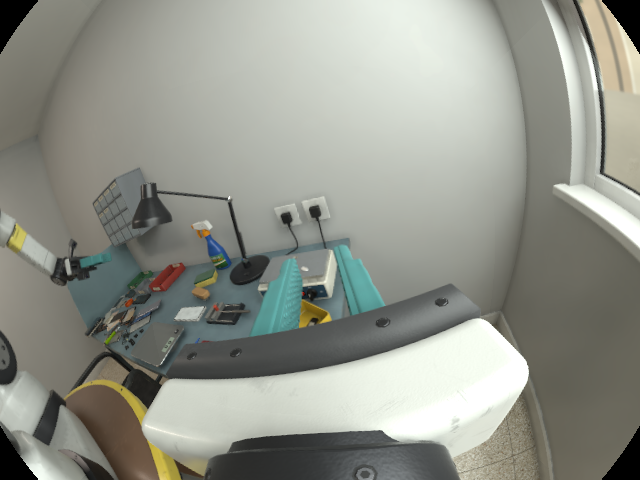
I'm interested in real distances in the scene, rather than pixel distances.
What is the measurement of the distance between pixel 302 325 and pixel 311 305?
54mm

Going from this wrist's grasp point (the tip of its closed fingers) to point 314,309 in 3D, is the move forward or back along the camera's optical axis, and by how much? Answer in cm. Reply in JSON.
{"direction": "forward", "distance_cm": 32.3}

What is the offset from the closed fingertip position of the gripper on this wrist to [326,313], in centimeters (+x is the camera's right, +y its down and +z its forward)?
(1.6, 14.1, 29.0)

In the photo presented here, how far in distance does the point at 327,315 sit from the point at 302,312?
4.01 inches

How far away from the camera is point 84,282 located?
74.2cm

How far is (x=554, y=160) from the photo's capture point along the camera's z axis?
0.383 m

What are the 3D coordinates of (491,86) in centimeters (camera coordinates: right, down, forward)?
(56.2, -50.3, 45.1)

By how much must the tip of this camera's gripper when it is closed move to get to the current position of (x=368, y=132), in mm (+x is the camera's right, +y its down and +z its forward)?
(152, -354, 441)

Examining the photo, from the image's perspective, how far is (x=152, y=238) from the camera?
1.015 m

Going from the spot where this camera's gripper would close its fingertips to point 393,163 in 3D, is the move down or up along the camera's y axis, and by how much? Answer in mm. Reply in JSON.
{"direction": "up", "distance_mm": 267}

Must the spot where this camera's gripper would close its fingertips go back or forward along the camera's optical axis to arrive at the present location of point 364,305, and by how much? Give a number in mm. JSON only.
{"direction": "back", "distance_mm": 92}

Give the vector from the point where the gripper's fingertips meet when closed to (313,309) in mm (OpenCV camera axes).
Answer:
(-14, 144, 327)

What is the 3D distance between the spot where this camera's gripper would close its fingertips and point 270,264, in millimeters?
498

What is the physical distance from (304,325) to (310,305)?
5.1cm

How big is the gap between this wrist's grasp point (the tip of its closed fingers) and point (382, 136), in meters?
0.591

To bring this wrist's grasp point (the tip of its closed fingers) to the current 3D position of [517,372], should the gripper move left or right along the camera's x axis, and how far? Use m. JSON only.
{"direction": "right", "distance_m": 0.046}

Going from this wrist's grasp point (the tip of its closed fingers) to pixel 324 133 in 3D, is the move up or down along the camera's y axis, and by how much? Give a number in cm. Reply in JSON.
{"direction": "up", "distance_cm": 35.7}

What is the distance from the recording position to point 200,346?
0.239ft

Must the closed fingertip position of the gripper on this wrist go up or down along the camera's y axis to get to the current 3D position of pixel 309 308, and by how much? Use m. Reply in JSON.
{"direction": "down", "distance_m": 0.146}

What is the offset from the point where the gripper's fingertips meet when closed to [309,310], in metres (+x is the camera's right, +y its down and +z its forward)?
(-0.024, 0.153, 0.348)
